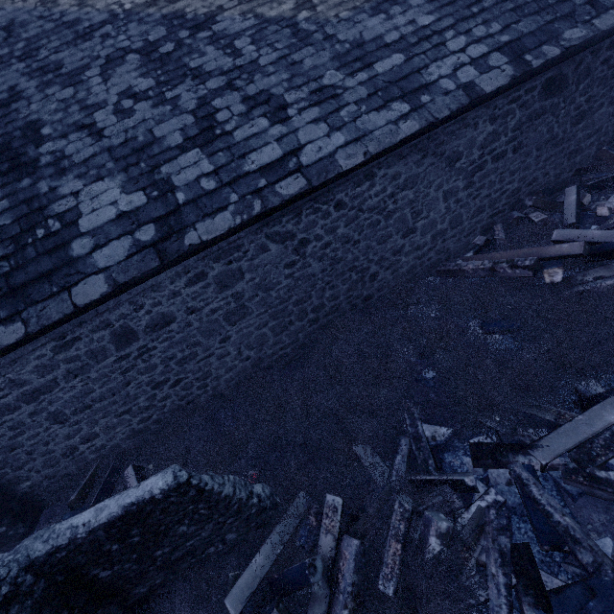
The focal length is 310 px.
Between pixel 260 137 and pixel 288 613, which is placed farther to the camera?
pixel 260 137

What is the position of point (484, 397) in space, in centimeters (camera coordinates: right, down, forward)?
(225, 115, 388)

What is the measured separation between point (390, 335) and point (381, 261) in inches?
56.1

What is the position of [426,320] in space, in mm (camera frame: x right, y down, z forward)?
(2008, 234, 5160)

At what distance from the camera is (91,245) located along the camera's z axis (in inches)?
167

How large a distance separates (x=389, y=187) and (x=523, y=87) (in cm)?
291

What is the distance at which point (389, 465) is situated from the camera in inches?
145

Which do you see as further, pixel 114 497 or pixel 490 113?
pixel 490 113

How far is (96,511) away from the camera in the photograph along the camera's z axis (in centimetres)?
281

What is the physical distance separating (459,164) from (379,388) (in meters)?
4.15

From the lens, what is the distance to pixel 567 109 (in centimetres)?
576

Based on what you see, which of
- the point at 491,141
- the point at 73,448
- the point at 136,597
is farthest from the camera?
the point at 491,141

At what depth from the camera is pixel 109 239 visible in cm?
426

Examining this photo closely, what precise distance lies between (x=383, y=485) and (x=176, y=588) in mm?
2515

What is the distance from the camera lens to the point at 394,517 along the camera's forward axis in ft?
10.1

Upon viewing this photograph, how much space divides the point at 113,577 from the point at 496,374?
4671 mm

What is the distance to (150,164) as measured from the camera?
456 cm

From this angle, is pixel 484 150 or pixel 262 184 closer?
pixel 262 184

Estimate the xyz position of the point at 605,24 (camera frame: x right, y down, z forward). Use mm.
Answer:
(4989, -4717, 5125)

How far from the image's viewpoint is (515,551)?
8.84 ft

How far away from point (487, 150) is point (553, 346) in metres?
3.71

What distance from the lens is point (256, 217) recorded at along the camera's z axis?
436cm

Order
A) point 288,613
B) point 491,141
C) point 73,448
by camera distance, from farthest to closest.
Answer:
point 491,141 > point 73,448 > point 288,613
